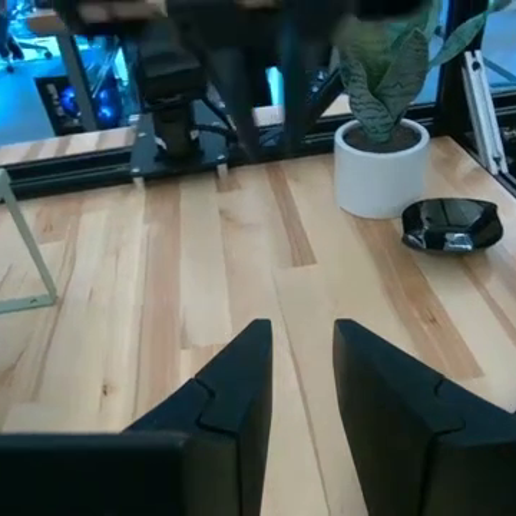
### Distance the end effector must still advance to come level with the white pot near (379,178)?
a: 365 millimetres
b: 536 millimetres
a

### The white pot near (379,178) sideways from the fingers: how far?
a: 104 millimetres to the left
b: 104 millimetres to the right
b

